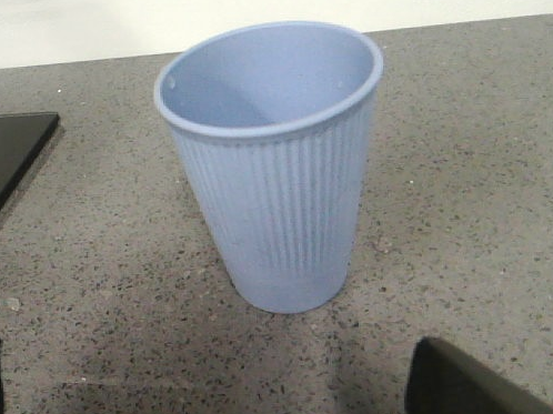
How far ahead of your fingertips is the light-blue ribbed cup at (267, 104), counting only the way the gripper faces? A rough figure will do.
about 15 centimeters
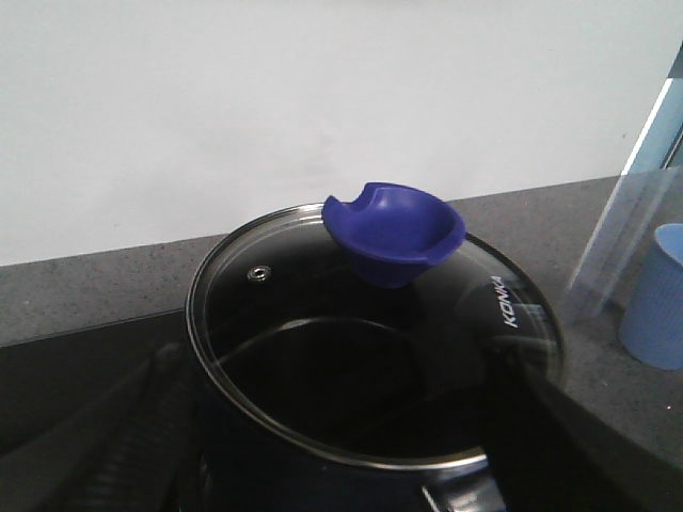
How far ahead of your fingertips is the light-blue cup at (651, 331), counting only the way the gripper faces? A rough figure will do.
about 28 centimeters
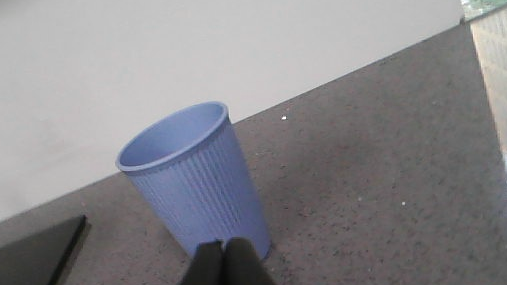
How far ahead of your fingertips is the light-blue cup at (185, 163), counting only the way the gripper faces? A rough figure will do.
about 17 centimeters
